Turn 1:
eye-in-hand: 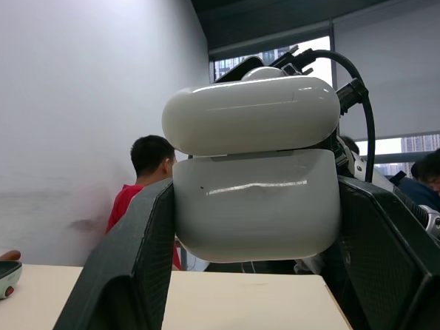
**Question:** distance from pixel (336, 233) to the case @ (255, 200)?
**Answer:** 26 mm or so.

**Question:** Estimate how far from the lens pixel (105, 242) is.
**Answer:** About 65 mm.

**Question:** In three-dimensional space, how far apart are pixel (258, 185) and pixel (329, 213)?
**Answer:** It's about 22 mm.

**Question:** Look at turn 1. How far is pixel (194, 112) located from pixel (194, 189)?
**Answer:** I get 23 mm.

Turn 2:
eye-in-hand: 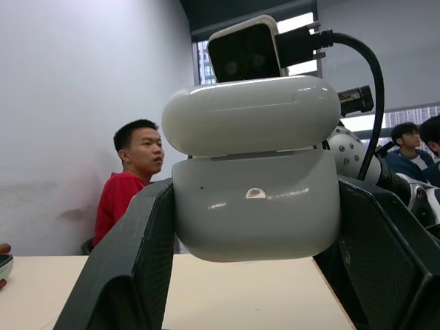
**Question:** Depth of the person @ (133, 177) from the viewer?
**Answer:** Its depth is about 1062 mm.

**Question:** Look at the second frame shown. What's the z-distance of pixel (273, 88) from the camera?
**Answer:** About 81 mm from the camera.

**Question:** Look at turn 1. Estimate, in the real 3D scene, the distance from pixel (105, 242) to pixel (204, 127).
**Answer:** About 40 mm.

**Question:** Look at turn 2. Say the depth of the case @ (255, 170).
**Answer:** It's roughly 88 mm from the lens.

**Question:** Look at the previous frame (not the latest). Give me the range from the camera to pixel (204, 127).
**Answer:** It's 83 mm away.

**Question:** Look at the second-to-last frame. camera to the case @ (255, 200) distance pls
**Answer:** The camera is 86 mm from the case @ (255, 200).

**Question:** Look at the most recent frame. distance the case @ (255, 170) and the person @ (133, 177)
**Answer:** They're about 1030 mm apart.

